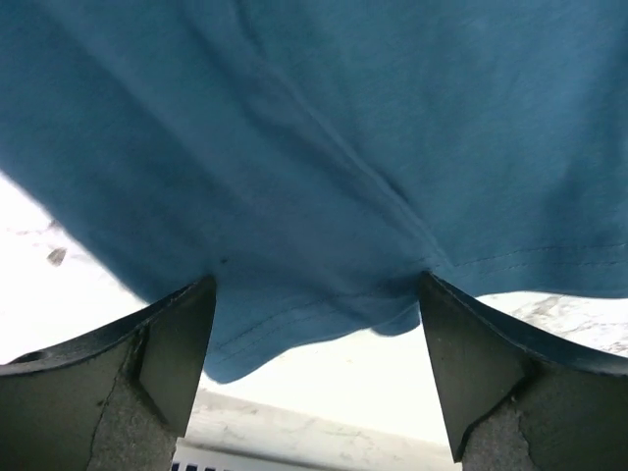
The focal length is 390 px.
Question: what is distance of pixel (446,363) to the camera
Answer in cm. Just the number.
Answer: 11.9

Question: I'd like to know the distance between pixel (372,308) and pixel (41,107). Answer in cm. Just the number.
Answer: 13.3

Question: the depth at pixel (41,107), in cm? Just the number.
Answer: 11.0

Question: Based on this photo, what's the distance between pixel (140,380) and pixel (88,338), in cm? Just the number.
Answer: 1.5

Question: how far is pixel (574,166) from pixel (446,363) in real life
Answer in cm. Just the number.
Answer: 7.9

